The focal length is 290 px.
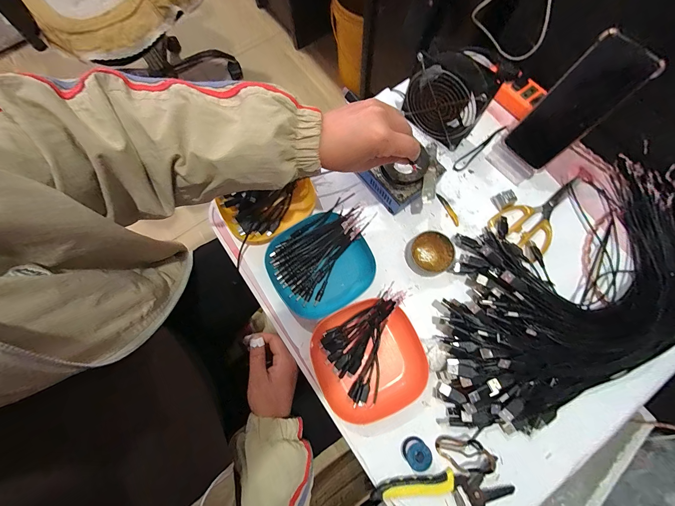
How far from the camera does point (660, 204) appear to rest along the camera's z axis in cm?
42.9

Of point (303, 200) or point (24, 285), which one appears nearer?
point (24, 285)

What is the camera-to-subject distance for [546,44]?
0.44 m

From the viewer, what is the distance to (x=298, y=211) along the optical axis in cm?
45.3

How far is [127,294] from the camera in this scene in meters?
0.27

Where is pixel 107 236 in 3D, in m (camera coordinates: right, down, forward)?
(-0.207, -0.015, 0.256)

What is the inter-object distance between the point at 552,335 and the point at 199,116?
18.66 inches

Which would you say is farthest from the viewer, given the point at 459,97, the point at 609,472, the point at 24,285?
the point at 609,472

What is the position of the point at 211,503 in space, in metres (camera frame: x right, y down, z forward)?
(-0.106, 0.211, 0.241)

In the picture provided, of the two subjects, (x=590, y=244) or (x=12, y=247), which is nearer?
(x=12, y=247)

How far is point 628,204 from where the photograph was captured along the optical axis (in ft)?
1.47

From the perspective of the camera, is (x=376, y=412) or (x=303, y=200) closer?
(x=376, y=412)

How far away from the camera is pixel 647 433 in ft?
2.00

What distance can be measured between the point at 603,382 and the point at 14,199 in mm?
623

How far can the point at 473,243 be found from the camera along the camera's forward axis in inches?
16.53

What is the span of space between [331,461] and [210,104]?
90.5cm

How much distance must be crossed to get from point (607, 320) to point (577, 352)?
0.199 ft

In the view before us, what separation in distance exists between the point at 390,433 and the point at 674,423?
66.0 centimetres

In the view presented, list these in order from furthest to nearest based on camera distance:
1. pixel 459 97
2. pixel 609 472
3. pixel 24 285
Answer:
pixel 609 472
pixel 459 97
pixel 24 285

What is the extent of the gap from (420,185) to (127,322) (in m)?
0.39

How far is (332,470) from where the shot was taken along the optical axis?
0.79 meters

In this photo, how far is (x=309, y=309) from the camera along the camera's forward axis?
407 mm

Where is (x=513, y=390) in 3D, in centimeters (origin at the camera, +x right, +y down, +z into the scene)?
(21.4, 16.7, 34.6)
